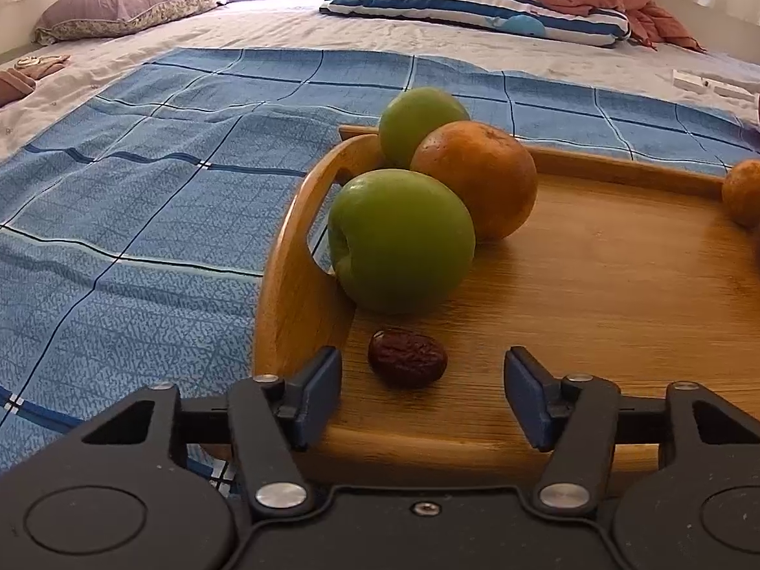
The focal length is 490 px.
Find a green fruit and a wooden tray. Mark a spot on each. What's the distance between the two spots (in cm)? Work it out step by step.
Green fruit: pixel (401, 232), depth: about 17.7 cm
Wooden tray: pixel (627, 279), depth: about 24.0 cm
Offset in the image plane: about 11.8 cm
Depth offset = 24.0 - 17.7 = 6.3 cm
Distance = sqrt(offset in the image plane^2 + depth offset^2) = sqrt(11.8^2 + 6.3^2) = 13.4 cm
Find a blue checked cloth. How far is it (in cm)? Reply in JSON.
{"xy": [98, 267], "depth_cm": 21.3}
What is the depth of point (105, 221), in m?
0.241
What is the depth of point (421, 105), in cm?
28.0
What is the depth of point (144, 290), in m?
0.204
